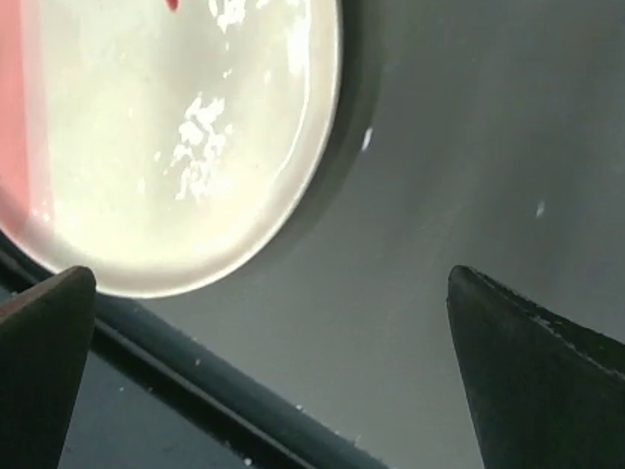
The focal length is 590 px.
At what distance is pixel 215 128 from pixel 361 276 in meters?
0.08

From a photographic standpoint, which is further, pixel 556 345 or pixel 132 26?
pixel 132 26

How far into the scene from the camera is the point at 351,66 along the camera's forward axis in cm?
20.2

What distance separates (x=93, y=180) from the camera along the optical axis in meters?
0.25

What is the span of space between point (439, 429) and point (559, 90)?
0.430ft

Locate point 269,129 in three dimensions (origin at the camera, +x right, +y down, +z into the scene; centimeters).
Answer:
(-1.6, -3.8, 21.2)

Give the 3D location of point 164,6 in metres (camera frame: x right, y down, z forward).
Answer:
(-0.056, -0.087, 0.216)

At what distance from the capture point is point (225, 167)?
224 millimetres

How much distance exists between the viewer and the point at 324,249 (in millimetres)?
227

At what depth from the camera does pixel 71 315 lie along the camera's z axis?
5.10 inches

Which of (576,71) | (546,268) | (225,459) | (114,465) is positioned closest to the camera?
(576,71)

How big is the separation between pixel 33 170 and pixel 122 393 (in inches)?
4.62

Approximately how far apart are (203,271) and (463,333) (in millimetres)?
123

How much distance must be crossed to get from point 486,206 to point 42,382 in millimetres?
144

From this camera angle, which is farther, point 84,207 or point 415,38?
point 84,207

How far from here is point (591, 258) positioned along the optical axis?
19.0cm

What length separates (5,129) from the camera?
0.27 meters

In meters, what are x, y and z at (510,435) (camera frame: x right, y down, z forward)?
(0.037, 0.038, 0.114)

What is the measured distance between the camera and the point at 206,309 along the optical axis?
258 mm

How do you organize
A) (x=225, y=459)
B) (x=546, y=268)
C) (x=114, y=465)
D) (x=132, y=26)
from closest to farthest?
(x=546, y=268) → (x=132, y=26) → (x=225, y=459) → (x=114, y=465)

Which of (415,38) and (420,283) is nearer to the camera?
(415,38)

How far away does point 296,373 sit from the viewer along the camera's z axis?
0.817ft

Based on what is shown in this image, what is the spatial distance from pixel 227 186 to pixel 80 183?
77mm
